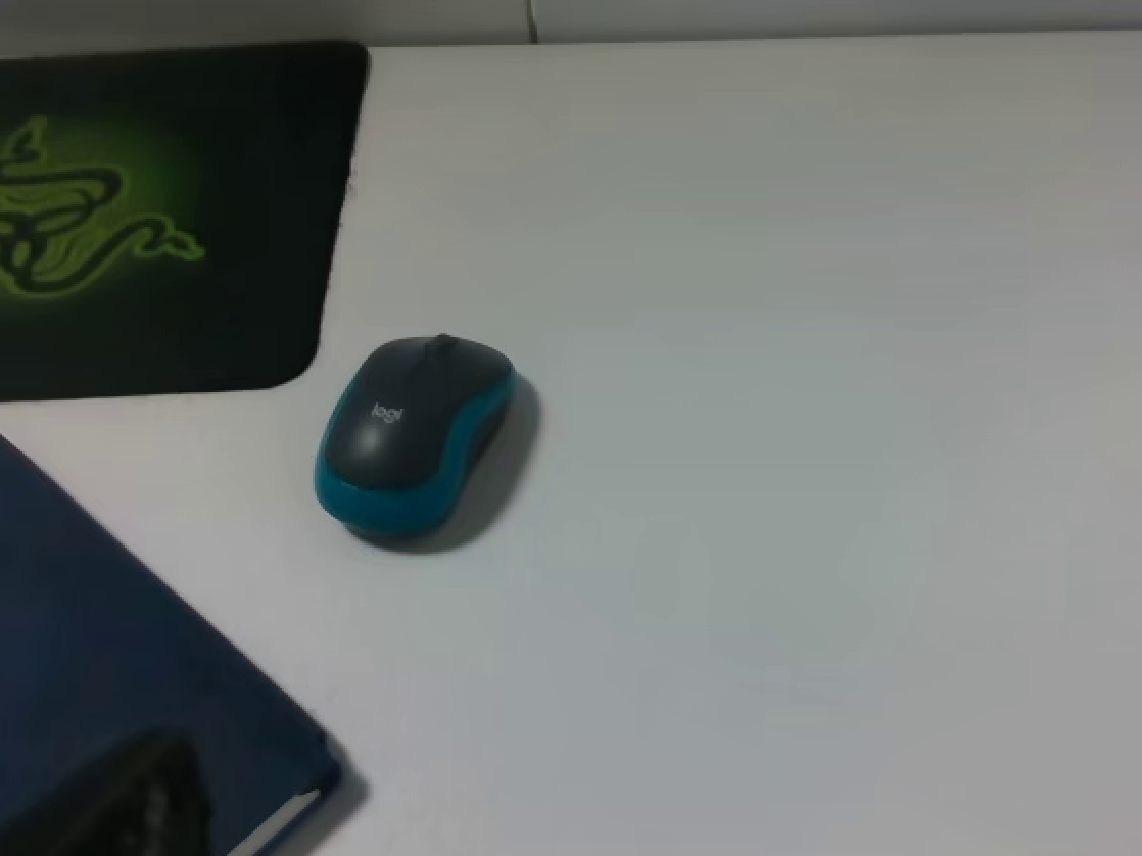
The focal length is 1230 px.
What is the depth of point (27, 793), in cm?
38.5
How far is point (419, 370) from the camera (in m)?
0.446
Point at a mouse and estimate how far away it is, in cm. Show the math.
Position in the image: (415, 434)
Edges: (353, 532), (461, 340)
Size in the image = √((461 − 353)² + (532 − 340)²) = 220 px
Real size ≈ 8.3 cm
Distance from the camera = focal length × real size / size in the image = 1230 × 8.3 / 220 = 46.4 cm
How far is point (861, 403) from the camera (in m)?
0.471
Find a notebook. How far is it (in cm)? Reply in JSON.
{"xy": [105, 636], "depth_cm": 42.0}
